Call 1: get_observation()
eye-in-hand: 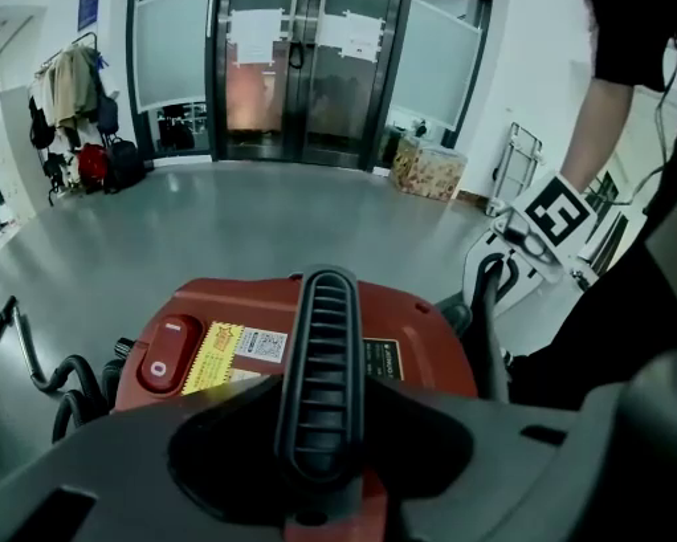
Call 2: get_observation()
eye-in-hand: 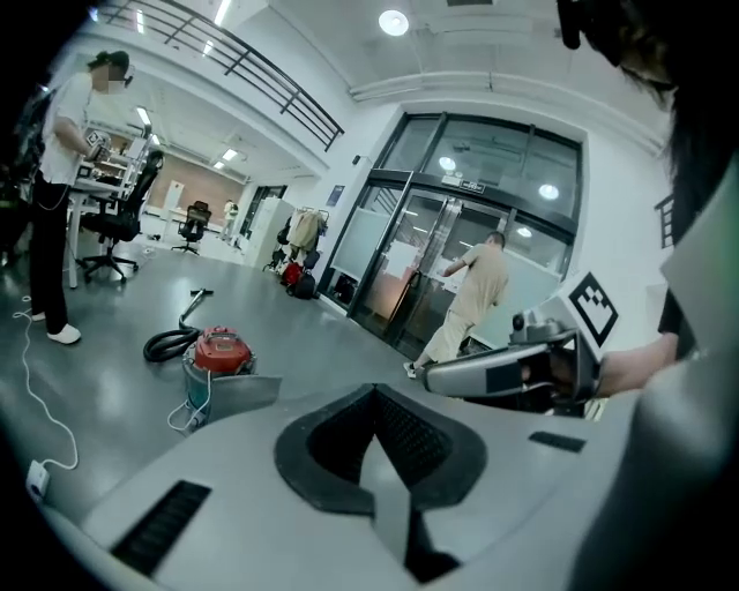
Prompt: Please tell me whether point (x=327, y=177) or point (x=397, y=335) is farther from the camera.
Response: point (x=327, y=177)

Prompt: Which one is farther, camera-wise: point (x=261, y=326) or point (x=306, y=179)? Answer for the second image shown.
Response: Point (x=306, y=179) lies farther out.

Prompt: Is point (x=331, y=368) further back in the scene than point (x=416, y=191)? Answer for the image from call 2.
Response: no

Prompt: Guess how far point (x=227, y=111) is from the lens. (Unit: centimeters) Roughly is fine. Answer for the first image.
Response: It's roughly 153 centimetres from the lens.

